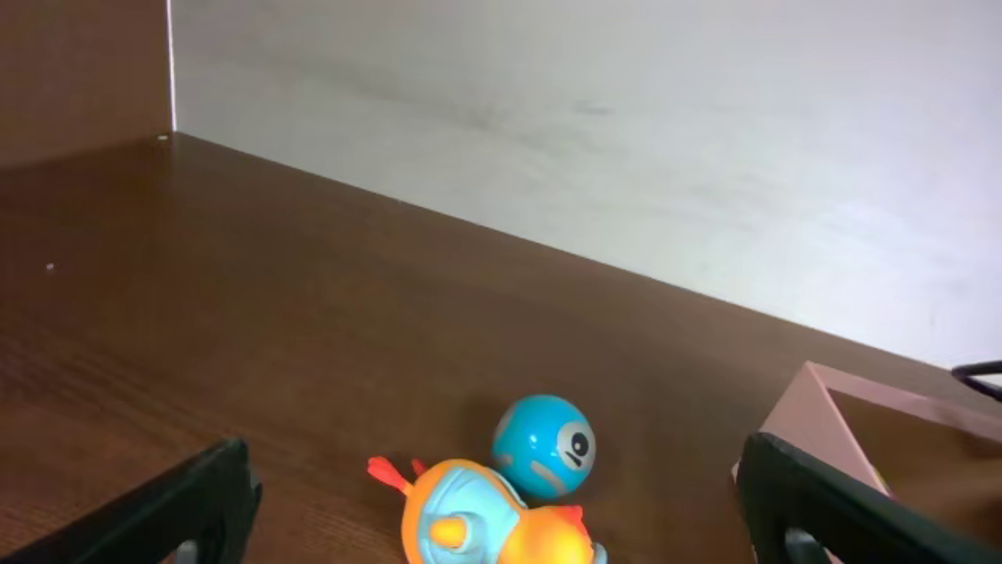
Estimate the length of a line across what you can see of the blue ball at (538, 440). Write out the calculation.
Actual span ≈ 5.5 cm
Opposite edges: (506, 412), (583, 480)
Span in pixels = √((583 − 506)² + (480 − 412)²) = 103 px
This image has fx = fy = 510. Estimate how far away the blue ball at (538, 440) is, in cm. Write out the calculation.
Depth = focal length × actual span ÷ span in pixels = 510 × 5.5 ÷ 103 = 27.2 cm
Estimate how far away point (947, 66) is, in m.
0.477
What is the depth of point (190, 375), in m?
0.320
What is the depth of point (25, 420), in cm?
26.6
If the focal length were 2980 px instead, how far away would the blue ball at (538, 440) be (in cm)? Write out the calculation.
Depth = focal length × actual span ÷ span in pixels = 2980 × 5.5 ÷ 103 = 159.1 cm
